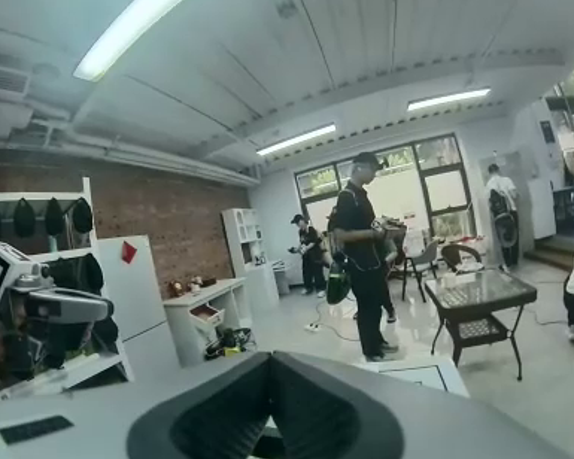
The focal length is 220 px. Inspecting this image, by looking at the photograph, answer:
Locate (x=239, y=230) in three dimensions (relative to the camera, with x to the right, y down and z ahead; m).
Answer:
(-0.847, 0.010, 3.953)

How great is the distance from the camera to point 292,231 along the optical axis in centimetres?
462.0

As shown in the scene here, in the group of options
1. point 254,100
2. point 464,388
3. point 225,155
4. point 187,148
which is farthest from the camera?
point 225,155

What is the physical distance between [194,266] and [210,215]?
0.98 m

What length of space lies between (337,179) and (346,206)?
117.81 inches

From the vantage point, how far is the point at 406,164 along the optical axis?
13.390ft

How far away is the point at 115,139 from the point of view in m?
1.86

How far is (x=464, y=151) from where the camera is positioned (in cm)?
348.1

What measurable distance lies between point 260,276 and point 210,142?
2286 mm

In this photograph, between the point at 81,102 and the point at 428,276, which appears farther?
the point at 428,276

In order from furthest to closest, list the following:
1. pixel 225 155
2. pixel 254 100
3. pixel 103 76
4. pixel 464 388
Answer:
pixel 225 155, pixel 254 100, pixel 103 76, pixel 464 388

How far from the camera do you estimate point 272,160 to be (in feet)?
15.30

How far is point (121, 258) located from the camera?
158.5cm

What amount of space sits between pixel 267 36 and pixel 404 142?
11.355 feet

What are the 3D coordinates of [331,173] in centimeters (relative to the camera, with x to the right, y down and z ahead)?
(90.0, -112.4, 446.2)

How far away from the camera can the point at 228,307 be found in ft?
9.58

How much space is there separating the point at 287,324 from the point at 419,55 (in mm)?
3659

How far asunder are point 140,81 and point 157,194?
1.51 metres

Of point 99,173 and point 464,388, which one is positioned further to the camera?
point 99,173

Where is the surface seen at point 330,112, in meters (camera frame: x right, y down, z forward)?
(0.653, -1.744, 3.169)

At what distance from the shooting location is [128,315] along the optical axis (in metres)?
1.53

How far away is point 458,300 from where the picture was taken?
1152 millimetres

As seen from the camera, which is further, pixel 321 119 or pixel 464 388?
pixel 321 119
